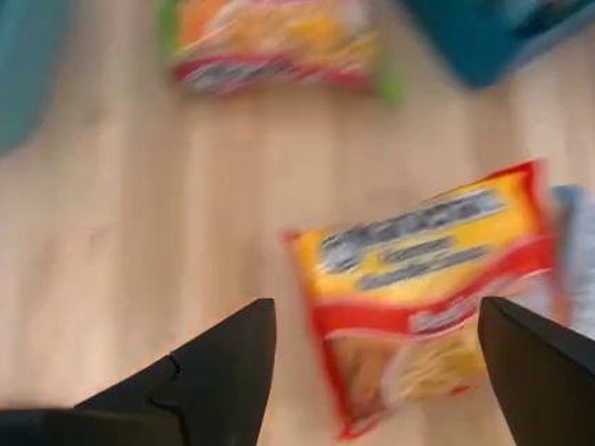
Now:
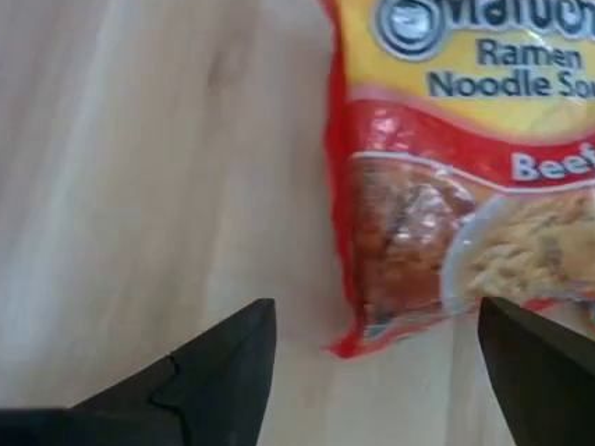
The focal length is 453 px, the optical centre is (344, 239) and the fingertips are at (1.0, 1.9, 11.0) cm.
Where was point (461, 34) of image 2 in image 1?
[371, 251]
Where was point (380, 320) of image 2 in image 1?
[363, 417]
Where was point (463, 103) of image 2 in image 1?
[379, 291]
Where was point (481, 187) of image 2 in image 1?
[397, 340]
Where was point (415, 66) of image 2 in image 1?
[348, 277]
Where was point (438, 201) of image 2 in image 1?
[373, 355]
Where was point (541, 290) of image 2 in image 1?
[455, 382]
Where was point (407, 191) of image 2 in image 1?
[356, 353]
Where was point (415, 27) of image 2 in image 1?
[342, 256]
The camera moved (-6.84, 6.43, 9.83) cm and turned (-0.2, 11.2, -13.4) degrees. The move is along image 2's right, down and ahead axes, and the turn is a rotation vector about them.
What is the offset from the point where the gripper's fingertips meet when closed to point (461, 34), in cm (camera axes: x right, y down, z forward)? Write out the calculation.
Same point in image 1: (371, 251)
Lens distortion: small
Corrected for the turn = (371, 251) rotated by (0.2, -11.2, 13.4) degrees = (279, 245)
Shift in y = 245 - 34 = 211 px
Pixels from centre = 245 - 239 = 6 px
Depth = (focal length · move down - pixels from centre · move ahead) / shift = (453 · 6.43 - 6 · 9.83) / 211 = (2912.79 - 58.98) / 211 = 2853.81 / 211 = 13.5 cm
Right of the camera = (x - centre x) · depth / focal length = (461 - 344) · 13.5 / 453 = 3.5 cm
Down from the camera = (y - centre y) · depth / focal length = (34 - 239) · 13.5 / 453 = -6.1 cm
From the fingertips = (right, down, depth) - fingertips = (3.5, -6.1, 13.5) - (1.0, 1.9, 11.0) = (2.5, -8.0, 2.5) cm
Between the fingers? no
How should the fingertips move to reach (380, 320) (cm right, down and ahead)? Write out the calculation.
Same point in image 1: (363, 417)
Lens distortion: small
Corrected for the turn = (363, 417) rotated by (0.2, -11.2, 13.4) degrees = (232, 408)
Shift in x = 232 - 380 = -148 px
Pixels from centre = 232 - 344 = -112 px
Depth = (focal length · move right - pixels from centre · move ahead) / shift = (453 · (-6.84) - (-112) · 9.83) / (-148) = (-3098.52 - (-1100.96)) / (-148) = -1997.56 / (-148) = 13.5 cm
Right of the camera = (x - centre x) · depth / focal length = (380 - 344) · 13.5 / 453 = 1.1 cm
Down from the camera = (y - centre y) · depth / focal length = (320 - 239) · 13.5 / 453 = 2.4 cm
From the fingertips = (right, down, depth) - fingertips = (1.1, 2.4, 13.5) - (1.0, 1.9, 11.0) = (0.1, 0.5, 2.5) cm
Between the fingers? no
